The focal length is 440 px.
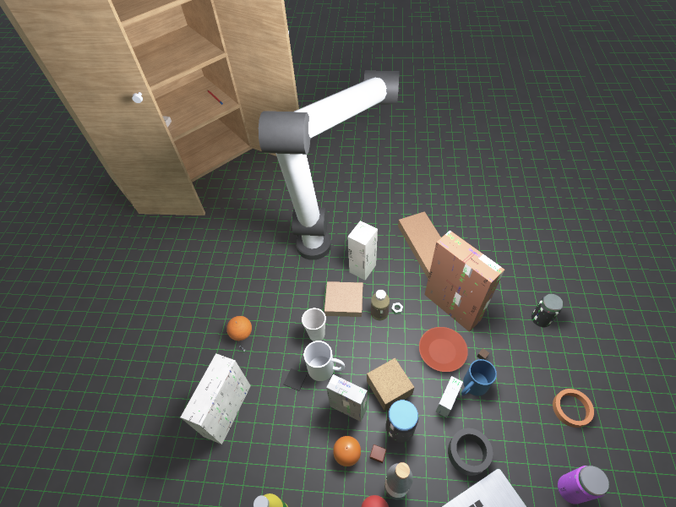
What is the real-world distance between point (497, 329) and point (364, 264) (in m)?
0.457

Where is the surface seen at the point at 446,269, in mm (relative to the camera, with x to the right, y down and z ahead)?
(309, 45, 1255)

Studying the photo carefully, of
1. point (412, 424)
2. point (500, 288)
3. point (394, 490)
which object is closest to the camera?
point (394, 490)

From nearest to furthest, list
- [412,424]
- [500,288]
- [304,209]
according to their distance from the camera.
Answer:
1. [412,424]
2. [304,209]
3. [500,288]

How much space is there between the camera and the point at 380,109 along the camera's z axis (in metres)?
2.024

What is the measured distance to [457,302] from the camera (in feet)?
4.312

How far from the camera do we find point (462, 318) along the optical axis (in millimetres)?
1347

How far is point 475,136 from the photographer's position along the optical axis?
188.7 centimetres

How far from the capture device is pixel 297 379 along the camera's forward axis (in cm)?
129.8

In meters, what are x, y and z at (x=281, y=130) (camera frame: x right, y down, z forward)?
(-0.127, -0.278, 0.995)

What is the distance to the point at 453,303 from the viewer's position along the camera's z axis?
4.394 feet

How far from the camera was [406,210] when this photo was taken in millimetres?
1663

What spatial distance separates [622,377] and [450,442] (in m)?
0.552

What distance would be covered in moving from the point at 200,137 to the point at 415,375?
136.9 centimetres

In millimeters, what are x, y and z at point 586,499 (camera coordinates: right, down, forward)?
(574, 570, 1020)

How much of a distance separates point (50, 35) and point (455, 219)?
1.345 metres

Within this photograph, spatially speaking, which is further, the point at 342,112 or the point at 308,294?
the point at 308,294

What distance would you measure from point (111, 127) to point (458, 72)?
159.9 centimetres

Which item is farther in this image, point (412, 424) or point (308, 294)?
point (308, 294)

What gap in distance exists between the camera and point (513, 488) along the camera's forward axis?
3.618ft

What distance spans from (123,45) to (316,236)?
30.06 inches

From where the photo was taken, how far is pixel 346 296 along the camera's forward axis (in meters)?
1.423
